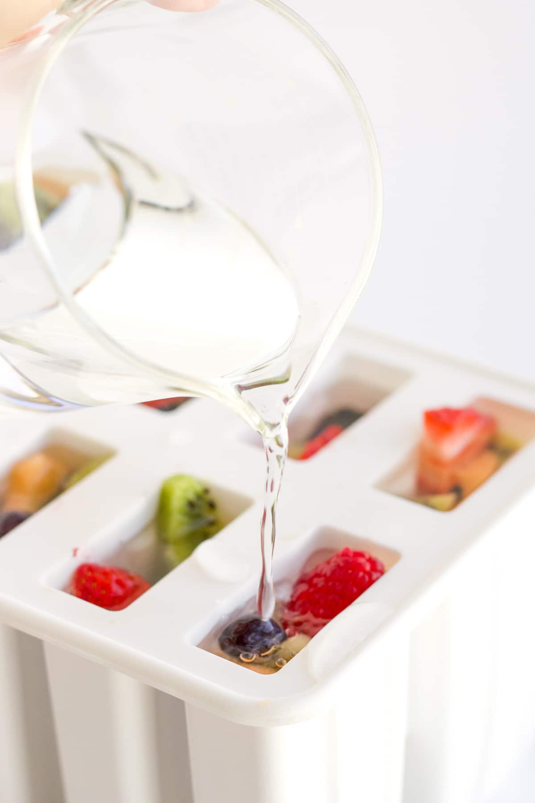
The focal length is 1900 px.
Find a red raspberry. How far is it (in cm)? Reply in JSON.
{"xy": [329, 590], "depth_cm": 39.7}
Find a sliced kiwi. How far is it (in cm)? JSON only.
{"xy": [185, 515], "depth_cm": 42.3}
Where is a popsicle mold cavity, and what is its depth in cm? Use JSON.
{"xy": [163, 536], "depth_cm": 42.6}
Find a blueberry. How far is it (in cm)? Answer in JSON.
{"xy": [251, 636], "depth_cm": 38.7}
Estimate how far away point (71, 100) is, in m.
0.383
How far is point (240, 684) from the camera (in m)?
0.371
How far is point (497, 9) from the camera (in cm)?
52.9
